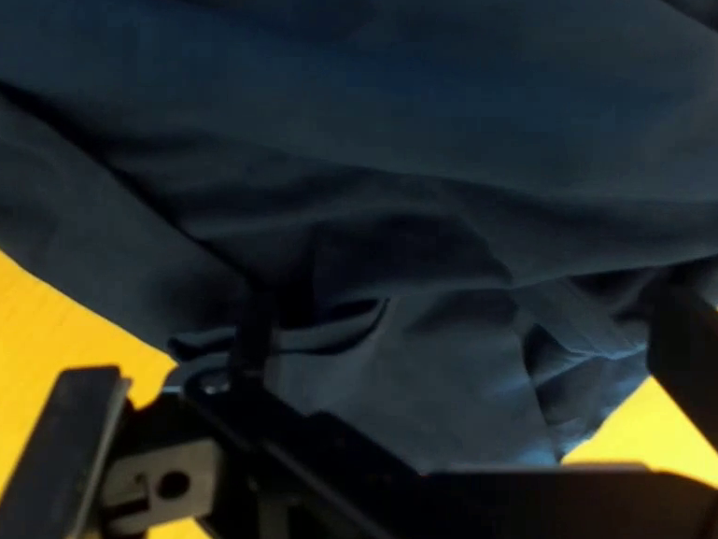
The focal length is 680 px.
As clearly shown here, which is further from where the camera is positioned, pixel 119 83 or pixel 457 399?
pixel 457 399

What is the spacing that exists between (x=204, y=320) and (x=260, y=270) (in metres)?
0.025

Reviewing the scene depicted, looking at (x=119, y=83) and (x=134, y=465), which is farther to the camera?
(x=119, y=83)

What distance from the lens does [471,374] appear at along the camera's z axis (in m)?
0.250

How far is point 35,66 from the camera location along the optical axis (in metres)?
0.188

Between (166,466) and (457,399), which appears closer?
(166,466)

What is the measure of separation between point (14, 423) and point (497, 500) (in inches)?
9.68

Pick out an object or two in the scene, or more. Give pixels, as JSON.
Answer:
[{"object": "cloth", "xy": [309, 76]}]

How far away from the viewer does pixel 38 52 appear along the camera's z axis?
0.612 ft

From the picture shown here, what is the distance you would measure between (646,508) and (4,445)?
0.269 meters

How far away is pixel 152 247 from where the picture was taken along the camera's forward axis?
0.708 ft

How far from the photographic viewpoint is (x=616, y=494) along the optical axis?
9.0cm

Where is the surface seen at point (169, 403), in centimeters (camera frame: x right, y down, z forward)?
(-3.3, 2.3, 11.9)

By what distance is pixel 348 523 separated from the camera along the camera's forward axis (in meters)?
0.084

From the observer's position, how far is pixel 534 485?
9.2 cm

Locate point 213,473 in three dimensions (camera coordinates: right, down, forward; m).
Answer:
(-0.023, 0.032, 0.109)

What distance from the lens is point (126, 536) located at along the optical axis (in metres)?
0.107

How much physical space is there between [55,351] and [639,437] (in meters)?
0.284
